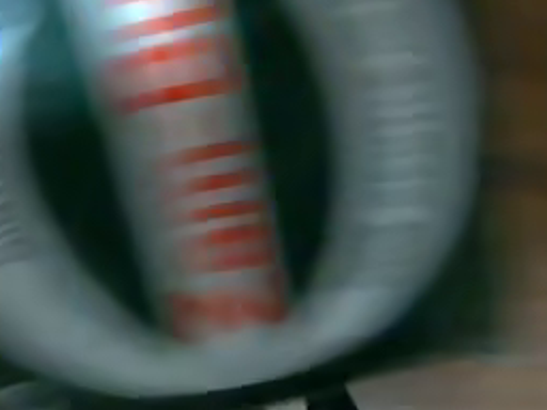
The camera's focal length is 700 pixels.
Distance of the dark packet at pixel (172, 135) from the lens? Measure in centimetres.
~7.1 cm
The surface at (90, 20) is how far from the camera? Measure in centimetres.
~6.9 cm
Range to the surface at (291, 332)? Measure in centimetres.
~7.8 cm
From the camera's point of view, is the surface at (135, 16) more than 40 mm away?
yes
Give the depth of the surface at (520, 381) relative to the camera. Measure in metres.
~0.108 m
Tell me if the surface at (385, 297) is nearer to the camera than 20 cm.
yes
